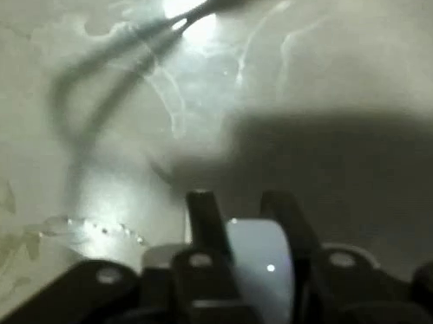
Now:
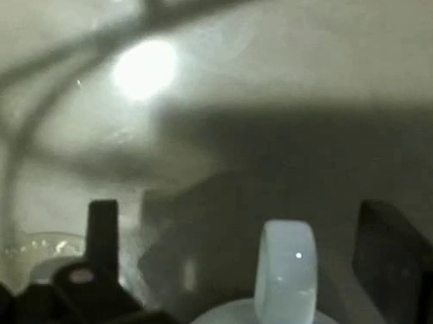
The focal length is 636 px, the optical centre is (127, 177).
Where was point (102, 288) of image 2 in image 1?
on the gripper
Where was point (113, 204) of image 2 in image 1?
moved
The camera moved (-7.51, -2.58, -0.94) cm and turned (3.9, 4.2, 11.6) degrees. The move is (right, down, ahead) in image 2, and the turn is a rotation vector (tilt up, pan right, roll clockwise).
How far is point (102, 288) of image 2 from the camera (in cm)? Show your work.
Match in image 1: it moves with the camera, so can't triangulate
Estimated depth: about 11.9 cm
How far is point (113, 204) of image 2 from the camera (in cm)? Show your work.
Match in image 1: it moved, so can't triangulate
Estimated depth: about 15.9 cm
